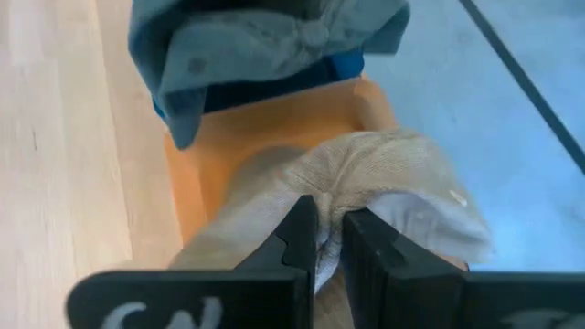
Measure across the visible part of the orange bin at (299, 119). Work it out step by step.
Real span ≈ 19.2 cm
Edge pixels: (172, 190), (371, 82)
Span in pixels = √((371 - 172)² + (190 - 82)²) = 226 px
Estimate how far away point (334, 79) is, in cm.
27.6
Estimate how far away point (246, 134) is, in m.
0.283
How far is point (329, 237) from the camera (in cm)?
9.4
